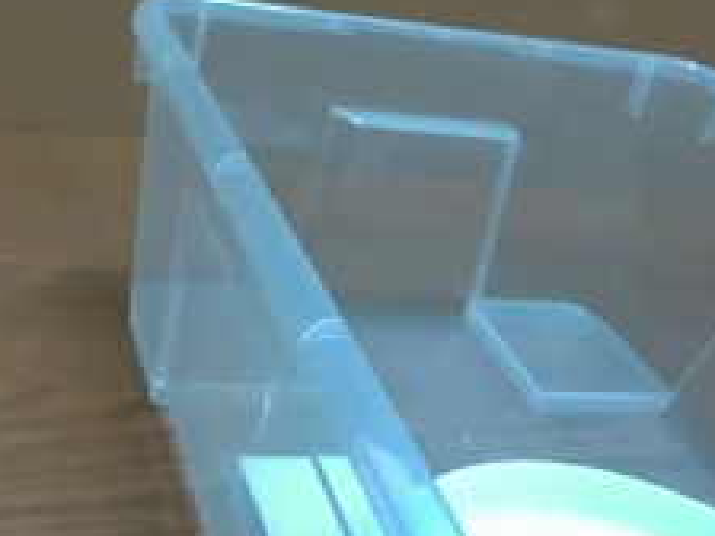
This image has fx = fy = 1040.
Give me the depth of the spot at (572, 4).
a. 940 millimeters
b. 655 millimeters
b.
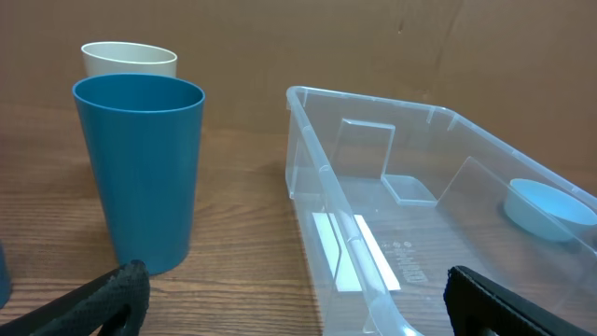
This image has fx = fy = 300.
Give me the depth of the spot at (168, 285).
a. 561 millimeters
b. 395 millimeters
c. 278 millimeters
c.
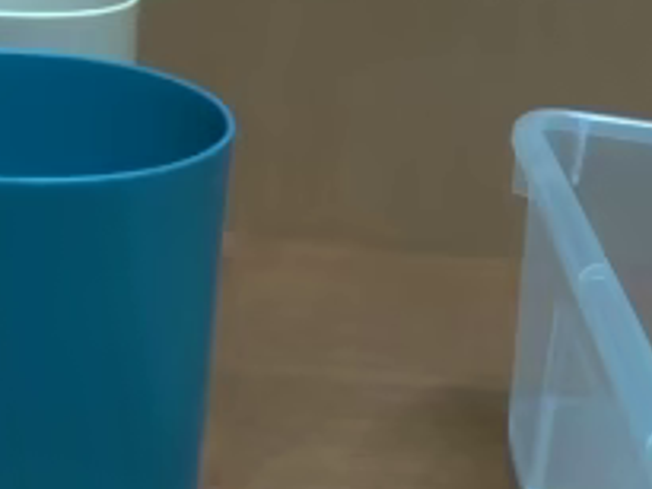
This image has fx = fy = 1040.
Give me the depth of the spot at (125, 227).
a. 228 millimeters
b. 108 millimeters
a.
